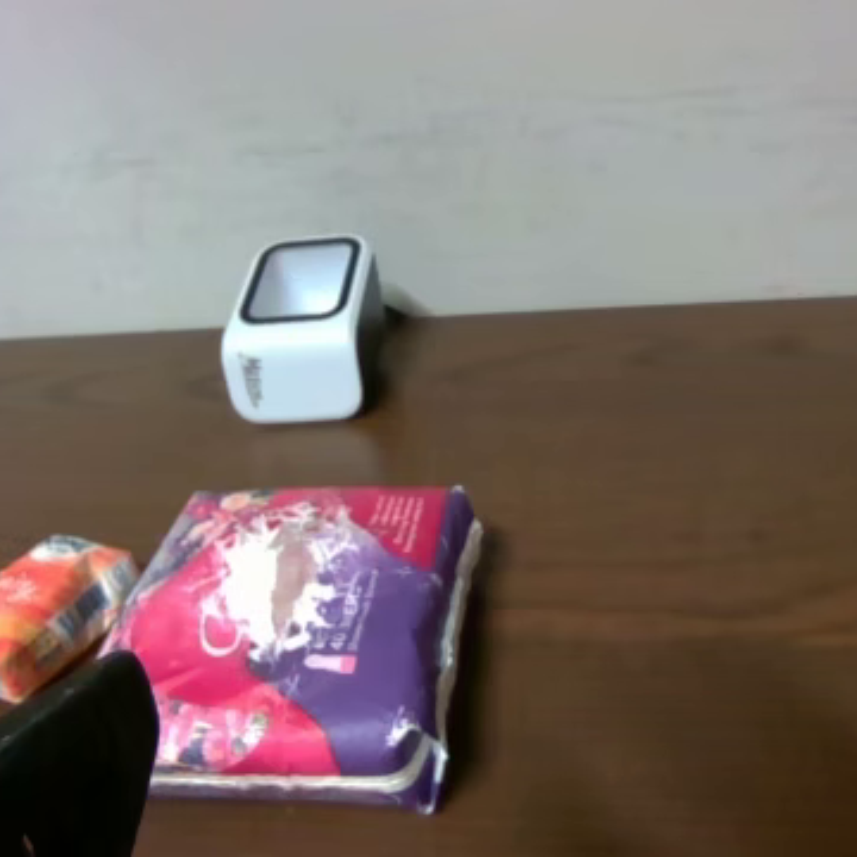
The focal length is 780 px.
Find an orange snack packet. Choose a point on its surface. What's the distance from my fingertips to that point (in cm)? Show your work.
Where the fingertips would meet: at (522, 709), depth ≈ 9.5 cm
Orange snack packet: at (24, 622), depth ≈ 32.2 cm
Forward = object depth − fingertip depth = 32.2 − 9.5 = 22.7 cm
Right of the fingertips ≈ -21.0 cm
Down from the fingertips ≈ 4.8 cm
Total distance = √(forward² + right² + down²) = √(22.7² + (-21.0)² + 4.8²) = 31.3 cm
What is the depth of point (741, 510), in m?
0.379
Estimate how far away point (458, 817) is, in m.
0.259
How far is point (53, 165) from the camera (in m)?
0.593
